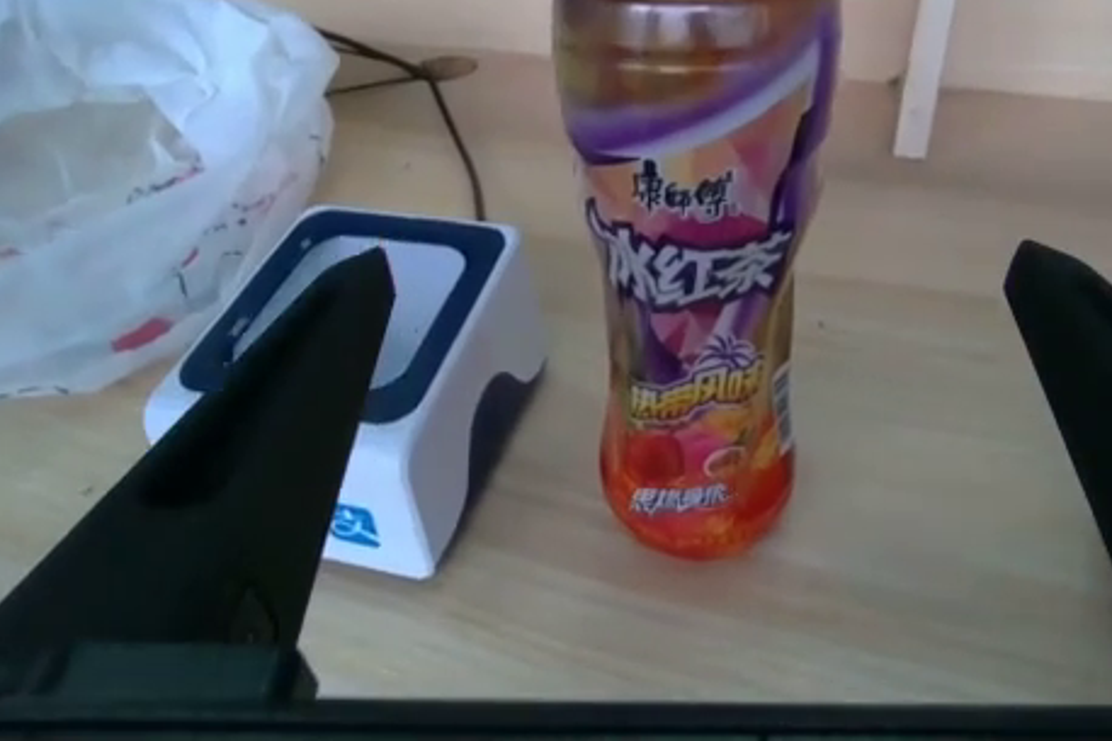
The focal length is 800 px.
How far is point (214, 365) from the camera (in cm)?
25.6
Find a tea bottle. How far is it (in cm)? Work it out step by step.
Position in the image: (695, 229)
Edge pixels: (583, 213), (812, 213)
Span in the image = 812 − 583 = 229 px
True span ≈ 5.2 cm
Depth = focal length × true span ÷ span in the image = 800 × 5.2 ÷ 229 = 18.2 cm
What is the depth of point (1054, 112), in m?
0.472
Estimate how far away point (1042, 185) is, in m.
0.414
